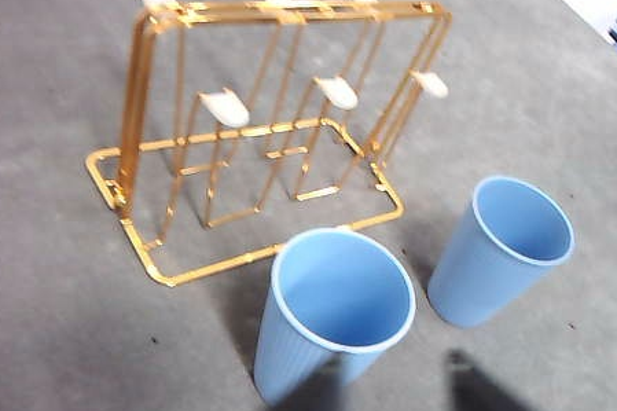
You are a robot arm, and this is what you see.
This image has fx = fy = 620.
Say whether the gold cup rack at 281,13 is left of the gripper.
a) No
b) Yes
b

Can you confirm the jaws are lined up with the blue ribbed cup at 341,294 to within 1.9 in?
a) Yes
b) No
b

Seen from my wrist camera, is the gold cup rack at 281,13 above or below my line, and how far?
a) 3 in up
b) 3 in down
a

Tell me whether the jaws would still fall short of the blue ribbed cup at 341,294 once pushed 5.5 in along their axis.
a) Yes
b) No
a

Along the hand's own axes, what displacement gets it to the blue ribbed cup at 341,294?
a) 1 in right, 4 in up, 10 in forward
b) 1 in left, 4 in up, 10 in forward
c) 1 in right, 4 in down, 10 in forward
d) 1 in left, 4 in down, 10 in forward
d

